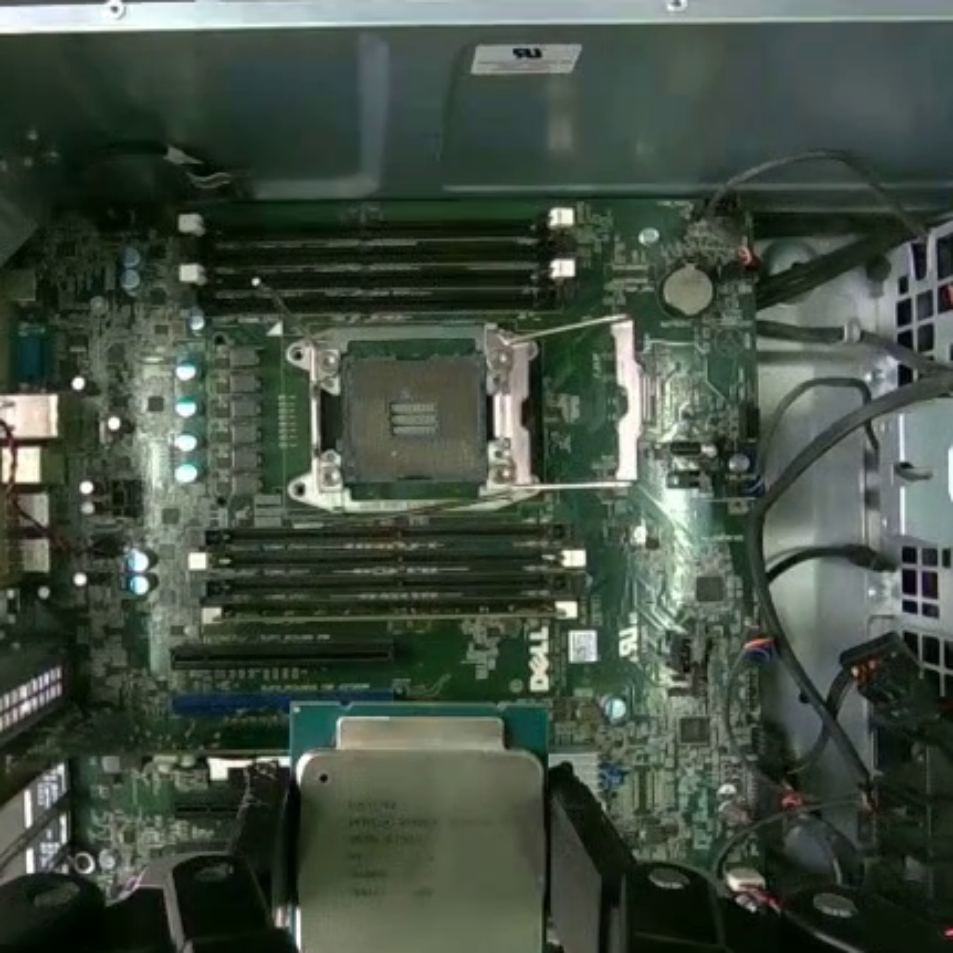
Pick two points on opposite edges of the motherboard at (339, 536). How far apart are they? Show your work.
Actual size ≈ 29.6 cm
Endpoints: (12, 552), (743, 518)
Size in pixels = √((743 - 12)² + (552 - 518)²) = 732 px
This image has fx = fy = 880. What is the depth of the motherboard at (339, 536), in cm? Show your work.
Depth = focal length · actual size / size in pixels = 880 · 29.6 / 732 = 35.6 cm
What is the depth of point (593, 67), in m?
0.255
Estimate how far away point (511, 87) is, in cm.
27.0
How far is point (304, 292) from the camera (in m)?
0.361
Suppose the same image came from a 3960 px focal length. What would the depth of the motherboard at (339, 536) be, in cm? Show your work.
Depth = focal length · actual size / size in pixels = 3960 · 29.6 / 732 = 160.1 cm
